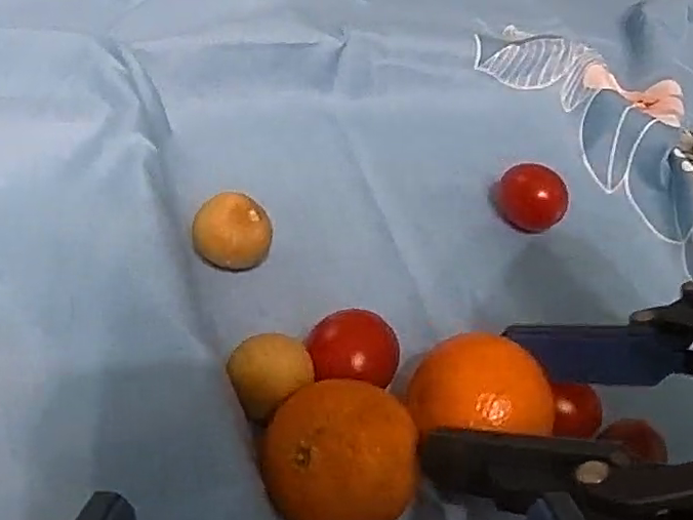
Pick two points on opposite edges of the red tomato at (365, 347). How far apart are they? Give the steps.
True size ≈ 2.8 cm
Edge pixels: (306, 340), (399, 351)
Apparent size = √((399 - 306)² + (351 - 340)²) = 94 px
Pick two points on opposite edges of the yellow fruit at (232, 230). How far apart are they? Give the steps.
True size ≈ 2.6 cm
Edge pixels: (232, 192), (232, 270)
Apparent size = 270 - 192 = 78 px
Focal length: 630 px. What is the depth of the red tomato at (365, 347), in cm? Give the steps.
Distance = focal length × true size / apparent size = 630 × 2.8 / 94 = 18.8 cm
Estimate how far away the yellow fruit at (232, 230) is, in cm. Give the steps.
Distance = focal length × true size / apparent size = 630 × 2.6 / 78 = 21.0 cm
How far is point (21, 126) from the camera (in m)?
0.206
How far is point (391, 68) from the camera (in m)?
0.299
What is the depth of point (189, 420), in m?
0.150
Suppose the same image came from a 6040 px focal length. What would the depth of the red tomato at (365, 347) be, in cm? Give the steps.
Distance = focal length × true size / apparent size = 6040 × 2.8 / 94 = 179.9 cm
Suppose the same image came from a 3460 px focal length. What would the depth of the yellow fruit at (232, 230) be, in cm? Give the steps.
Distance = focal length × true size / apparent size = 3460 × 2.6 / 78 = 115.3 cm
